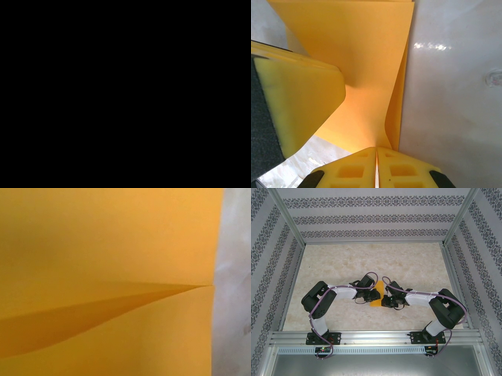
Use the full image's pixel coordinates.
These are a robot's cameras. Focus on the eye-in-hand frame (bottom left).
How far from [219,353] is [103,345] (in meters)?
0.063

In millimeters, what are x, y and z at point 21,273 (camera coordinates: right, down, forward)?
(-22, -2, 64)

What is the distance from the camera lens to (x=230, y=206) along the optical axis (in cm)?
10.1

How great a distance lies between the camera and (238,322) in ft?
0.402

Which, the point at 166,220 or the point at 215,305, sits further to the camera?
the point at 215,305

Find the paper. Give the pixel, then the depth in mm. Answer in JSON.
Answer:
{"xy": [68, 240], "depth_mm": 69}

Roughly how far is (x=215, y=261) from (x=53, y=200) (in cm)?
6.1

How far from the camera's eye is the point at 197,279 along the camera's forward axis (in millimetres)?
99

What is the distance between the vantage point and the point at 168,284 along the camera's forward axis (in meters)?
0.091

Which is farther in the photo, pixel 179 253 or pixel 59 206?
pixel 179 253

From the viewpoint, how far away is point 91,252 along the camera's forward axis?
0.073m

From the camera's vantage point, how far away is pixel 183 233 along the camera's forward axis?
0.090 m

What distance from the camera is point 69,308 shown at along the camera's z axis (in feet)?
0.238

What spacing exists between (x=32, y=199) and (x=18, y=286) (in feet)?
0.060

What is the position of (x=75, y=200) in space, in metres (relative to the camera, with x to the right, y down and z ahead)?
(-0.011, -0.018, 0.068)

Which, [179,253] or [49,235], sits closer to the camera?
[49,235]

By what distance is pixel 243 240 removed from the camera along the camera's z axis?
0.110m
